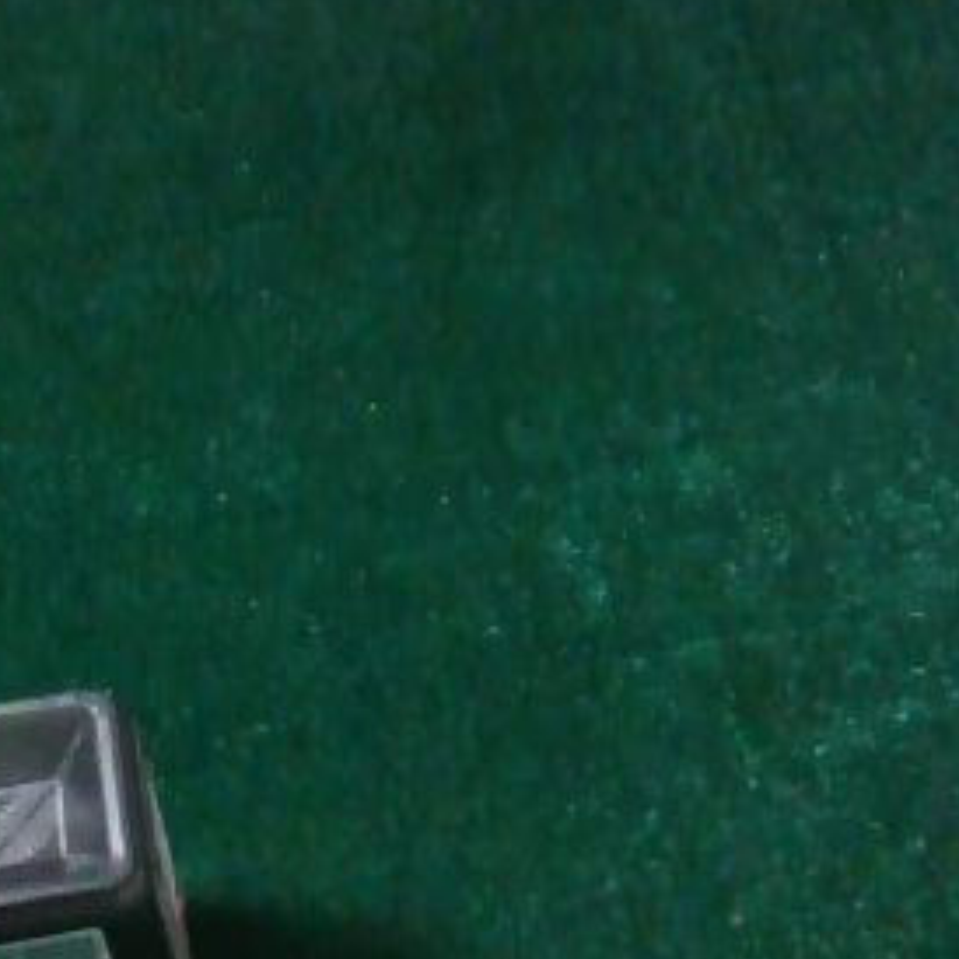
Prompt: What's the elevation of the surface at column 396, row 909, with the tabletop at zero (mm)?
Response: Its height is 0mm.

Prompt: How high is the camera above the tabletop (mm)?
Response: It's 375mm up.

